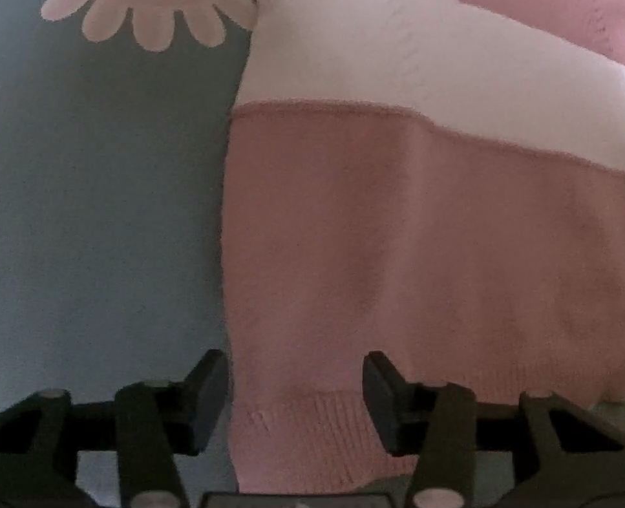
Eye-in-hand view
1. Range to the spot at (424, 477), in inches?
Approximately 2.6 in.
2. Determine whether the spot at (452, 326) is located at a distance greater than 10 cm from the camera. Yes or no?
Yes.
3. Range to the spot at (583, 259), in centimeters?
Approximately 27.0 cm.
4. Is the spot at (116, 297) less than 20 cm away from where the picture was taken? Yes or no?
Yes.
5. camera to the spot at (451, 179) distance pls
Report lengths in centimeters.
Approximately 24.4 cm.
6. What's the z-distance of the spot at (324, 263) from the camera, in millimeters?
Approximately 200 mm.
